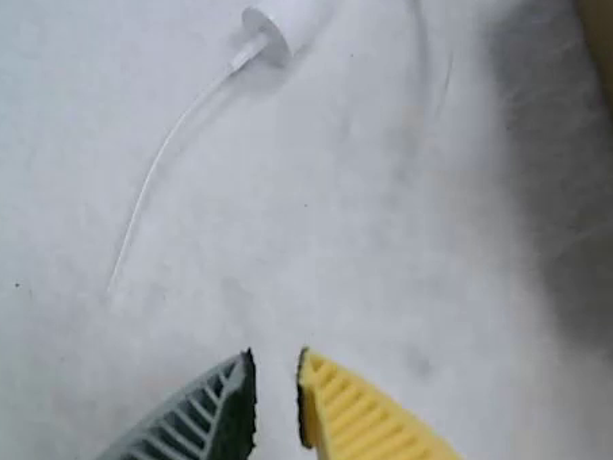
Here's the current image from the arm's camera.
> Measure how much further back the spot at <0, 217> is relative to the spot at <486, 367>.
6.0cm
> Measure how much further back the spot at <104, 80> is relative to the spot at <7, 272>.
3.5cm
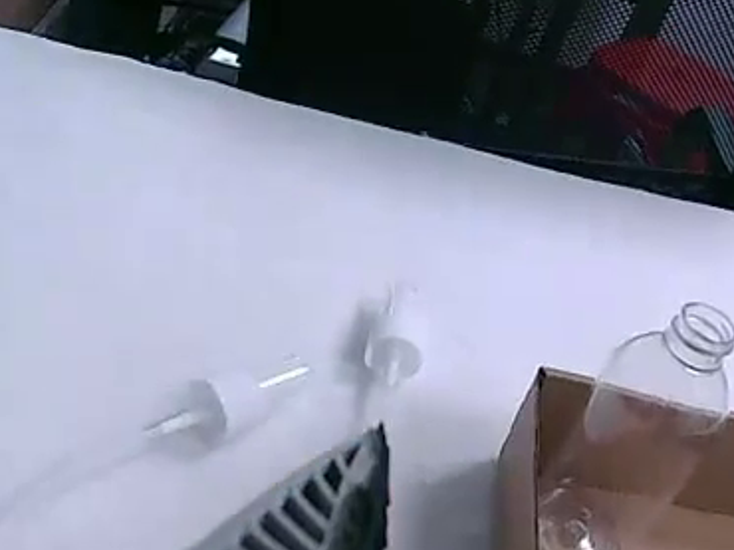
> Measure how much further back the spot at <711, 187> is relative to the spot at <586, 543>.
39.9cm
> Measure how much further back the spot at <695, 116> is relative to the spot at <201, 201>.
21.7cm
